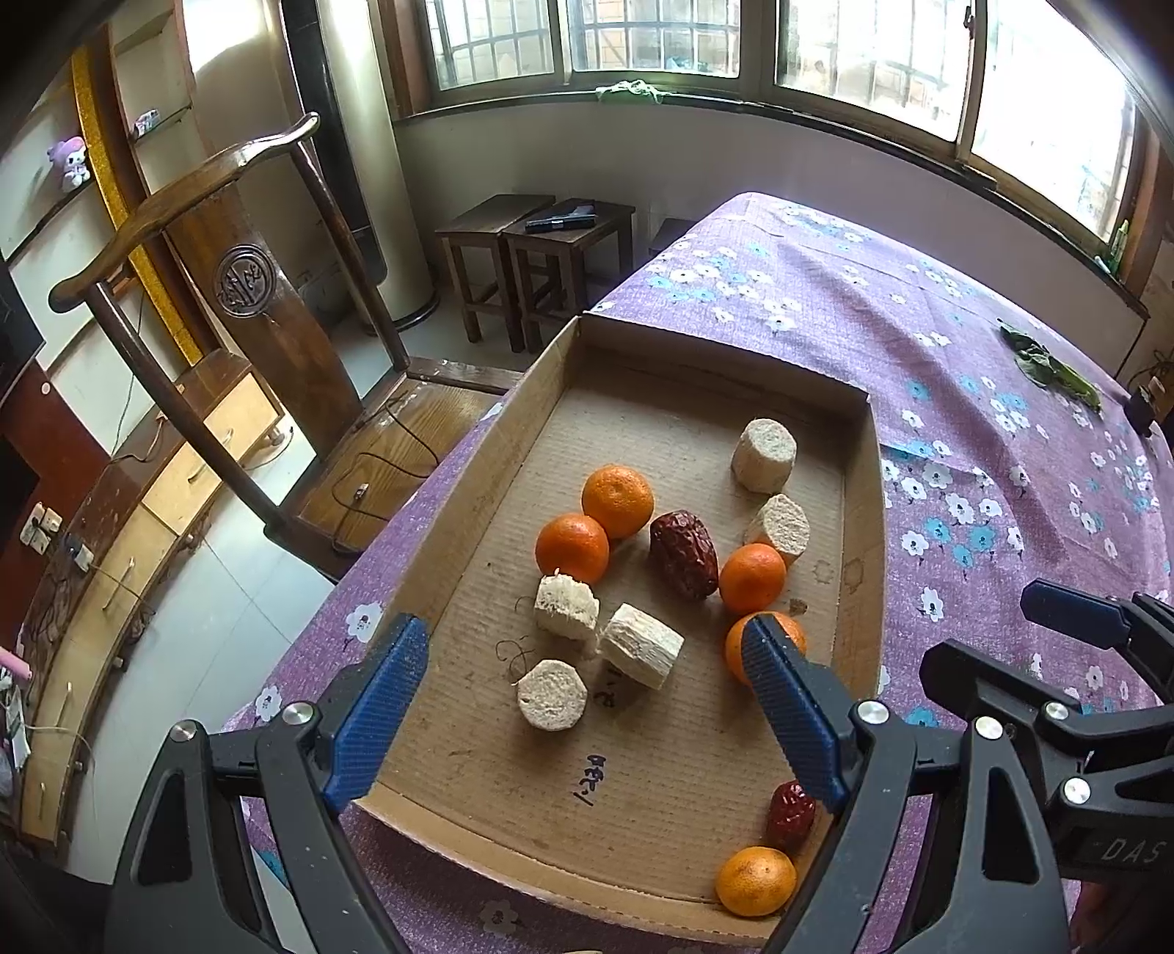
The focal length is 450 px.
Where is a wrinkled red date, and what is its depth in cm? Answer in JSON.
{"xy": [682, 551], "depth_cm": 20.1}
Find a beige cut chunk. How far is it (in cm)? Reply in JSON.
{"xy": [764, 455], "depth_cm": 22.6}
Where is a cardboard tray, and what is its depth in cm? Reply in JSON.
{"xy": [495, 793], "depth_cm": 16.3}
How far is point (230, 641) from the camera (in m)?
0.958
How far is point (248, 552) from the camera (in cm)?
112.4
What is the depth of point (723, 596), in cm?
19.7
